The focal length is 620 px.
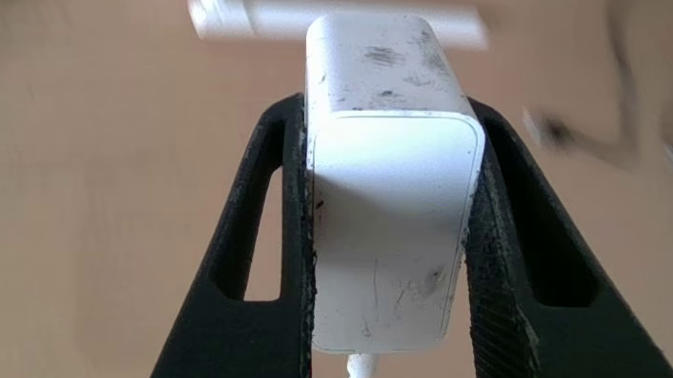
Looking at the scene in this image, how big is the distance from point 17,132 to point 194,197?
0.088 metres

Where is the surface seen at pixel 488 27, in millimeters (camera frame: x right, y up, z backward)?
(98, 104, -392)

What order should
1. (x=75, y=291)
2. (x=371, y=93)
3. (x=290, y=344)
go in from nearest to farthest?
(x=290, y=344)
(x=371, y=93)
(x=75, y=291)

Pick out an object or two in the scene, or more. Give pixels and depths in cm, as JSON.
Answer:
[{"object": "adapter", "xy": [391, 192], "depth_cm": 10.5}]

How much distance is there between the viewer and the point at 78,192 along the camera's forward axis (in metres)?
0.285

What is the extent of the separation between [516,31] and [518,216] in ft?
1.086

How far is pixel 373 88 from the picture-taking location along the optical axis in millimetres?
102

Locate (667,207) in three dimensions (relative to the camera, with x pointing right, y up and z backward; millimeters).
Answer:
(261, -14, -488)

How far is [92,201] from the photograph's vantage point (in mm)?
289

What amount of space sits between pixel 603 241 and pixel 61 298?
14.47 inches

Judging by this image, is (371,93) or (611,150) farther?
(611,150)

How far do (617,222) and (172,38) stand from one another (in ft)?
1.137

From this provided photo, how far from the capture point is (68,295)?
11.16 inches

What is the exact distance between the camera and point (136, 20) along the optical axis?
0.299 m

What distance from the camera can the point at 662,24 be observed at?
0.479 metres

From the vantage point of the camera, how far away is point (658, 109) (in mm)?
486

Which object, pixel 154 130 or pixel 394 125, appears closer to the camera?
pixel 394 125

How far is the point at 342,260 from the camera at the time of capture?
114mm
